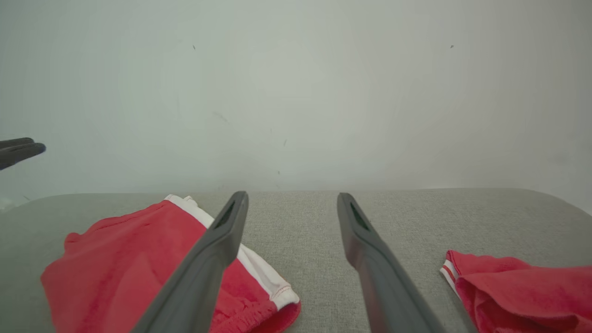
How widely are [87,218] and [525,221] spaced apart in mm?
629

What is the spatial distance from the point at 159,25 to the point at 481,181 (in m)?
0.883

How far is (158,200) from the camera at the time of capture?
0.392 meters

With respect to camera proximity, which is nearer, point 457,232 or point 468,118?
point 457,232

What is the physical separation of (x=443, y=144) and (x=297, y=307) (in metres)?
0.549

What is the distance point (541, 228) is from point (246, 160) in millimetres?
582

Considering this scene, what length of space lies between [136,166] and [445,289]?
31.13 inches

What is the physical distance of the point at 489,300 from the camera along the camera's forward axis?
15.9cm

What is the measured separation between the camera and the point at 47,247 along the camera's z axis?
292mm

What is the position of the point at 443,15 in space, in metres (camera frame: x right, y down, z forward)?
(0.297, -0.298, 0.432)

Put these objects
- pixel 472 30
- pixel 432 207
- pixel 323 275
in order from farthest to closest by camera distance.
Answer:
pixel 472 30
pixel 432 207
pixel 323 275

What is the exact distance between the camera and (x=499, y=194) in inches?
13.50

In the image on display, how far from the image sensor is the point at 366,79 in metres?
0.502

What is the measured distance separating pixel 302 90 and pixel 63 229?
498 mm

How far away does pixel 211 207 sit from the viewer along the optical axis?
0.353 metres

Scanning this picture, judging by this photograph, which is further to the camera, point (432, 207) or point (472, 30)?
point (472, 30)

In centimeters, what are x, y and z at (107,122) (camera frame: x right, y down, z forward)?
(-52.1, -12.2, 62.0)

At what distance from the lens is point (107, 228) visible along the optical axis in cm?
29.0

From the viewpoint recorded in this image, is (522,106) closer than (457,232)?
No

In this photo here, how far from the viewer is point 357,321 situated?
0.182 meters

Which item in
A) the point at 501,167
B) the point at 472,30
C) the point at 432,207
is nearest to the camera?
the point at 432,207

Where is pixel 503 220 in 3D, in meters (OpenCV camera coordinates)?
(0.268, 0.070, 0.279)

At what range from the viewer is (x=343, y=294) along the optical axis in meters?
0.203
